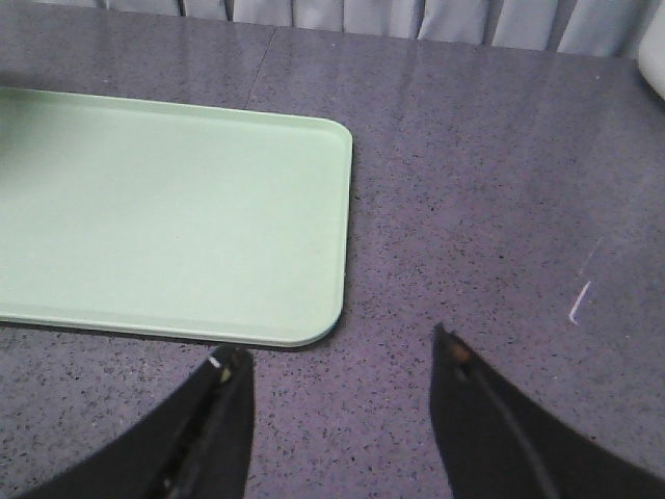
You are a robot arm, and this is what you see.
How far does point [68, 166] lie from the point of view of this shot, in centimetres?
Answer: Approximately 43.5 cm
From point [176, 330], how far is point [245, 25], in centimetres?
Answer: Approximately 50.4 cm
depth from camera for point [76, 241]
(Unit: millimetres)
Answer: Approximately 373 mm
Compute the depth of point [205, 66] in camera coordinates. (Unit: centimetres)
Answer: Approximately 59.5 cm
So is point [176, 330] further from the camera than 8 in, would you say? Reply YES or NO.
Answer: YES
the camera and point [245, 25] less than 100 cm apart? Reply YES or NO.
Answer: YES
